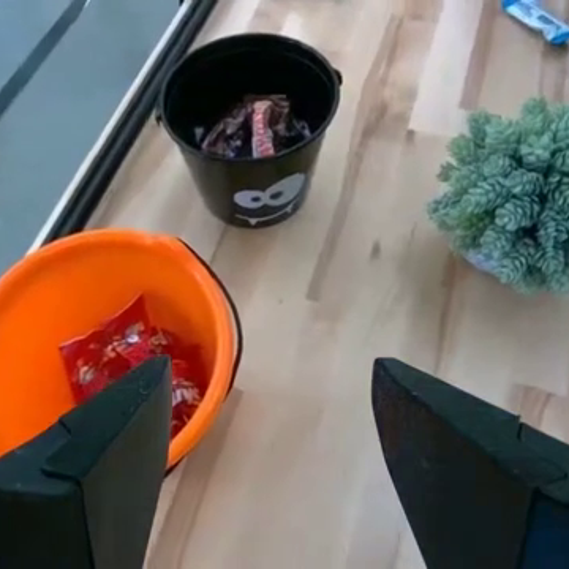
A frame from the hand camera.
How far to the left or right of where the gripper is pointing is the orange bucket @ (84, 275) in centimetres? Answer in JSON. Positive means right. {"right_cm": -11.3}
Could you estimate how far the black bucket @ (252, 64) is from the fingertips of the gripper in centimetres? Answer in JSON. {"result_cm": 42.1}
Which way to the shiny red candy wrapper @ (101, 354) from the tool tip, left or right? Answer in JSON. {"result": "left"}
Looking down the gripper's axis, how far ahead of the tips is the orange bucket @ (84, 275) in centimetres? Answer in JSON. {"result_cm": 24.9}
